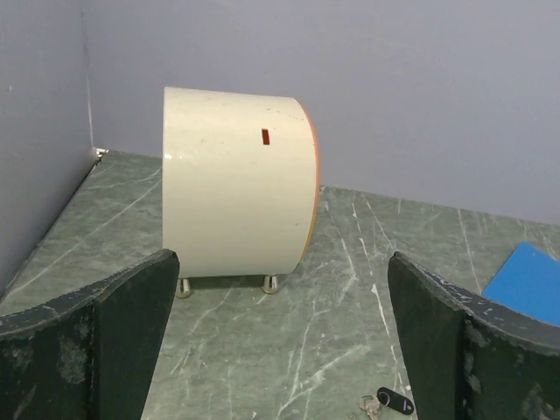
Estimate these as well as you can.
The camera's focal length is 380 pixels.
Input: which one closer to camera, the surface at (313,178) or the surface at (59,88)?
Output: Should be the surface at (313,178).
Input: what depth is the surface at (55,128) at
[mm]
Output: The depth is 596 mm.
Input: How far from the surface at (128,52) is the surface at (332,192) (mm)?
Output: roughly 470 mm
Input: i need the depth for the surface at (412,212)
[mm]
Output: Roughly 816 mm from the viewpoint.
